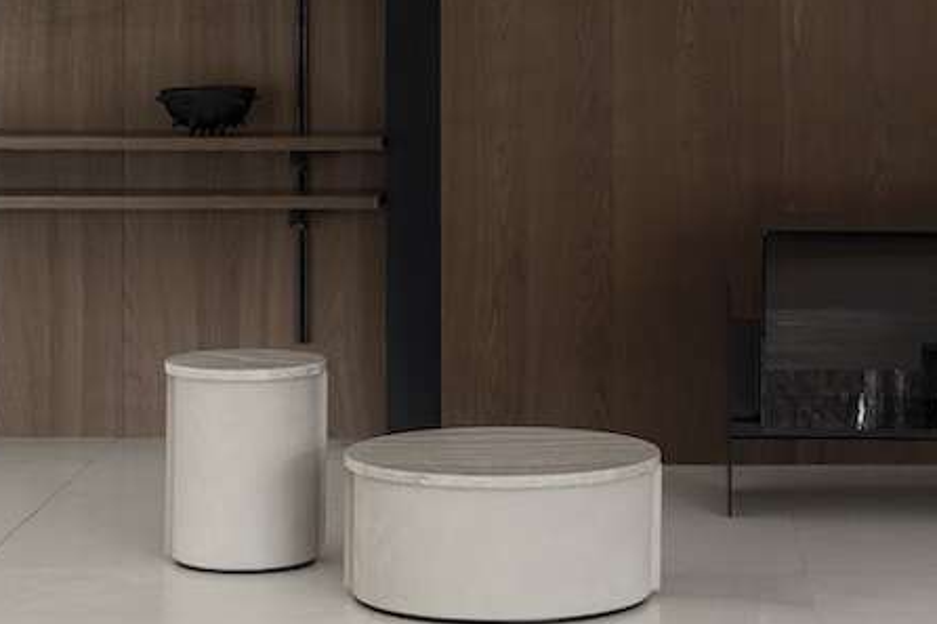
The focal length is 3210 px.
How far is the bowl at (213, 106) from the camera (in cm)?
854.5
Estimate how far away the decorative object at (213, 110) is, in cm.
854.5
